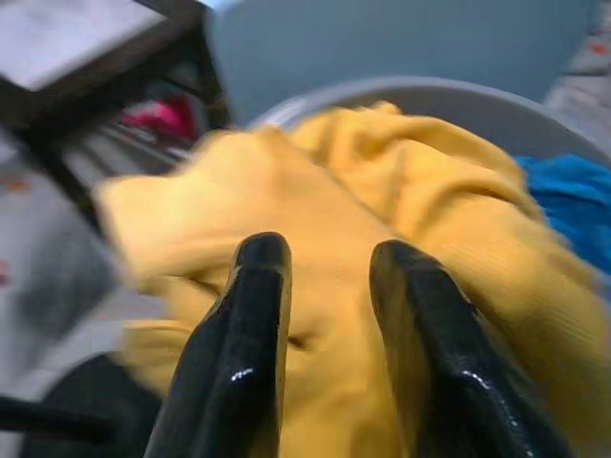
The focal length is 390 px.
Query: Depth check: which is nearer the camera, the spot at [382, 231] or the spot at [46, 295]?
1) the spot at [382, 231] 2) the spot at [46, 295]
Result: 1)
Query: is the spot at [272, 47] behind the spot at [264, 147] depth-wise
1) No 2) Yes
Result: 2)
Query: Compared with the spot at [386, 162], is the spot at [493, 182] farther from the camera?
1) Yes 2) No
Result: 2)
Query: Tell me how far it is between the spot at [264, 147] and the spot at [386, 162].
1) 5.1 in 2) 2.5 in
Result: 2)
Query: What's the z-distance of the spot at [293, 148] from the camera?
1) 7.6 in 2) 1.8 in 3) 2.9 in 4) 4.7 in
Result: 1)
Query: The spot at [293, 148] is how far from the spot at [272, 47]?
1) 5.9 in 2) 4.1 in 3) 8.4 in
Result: 3)
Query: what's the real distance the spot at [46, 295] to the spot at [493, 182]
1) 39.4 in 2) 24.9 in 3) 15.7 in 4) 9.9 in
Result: 1)
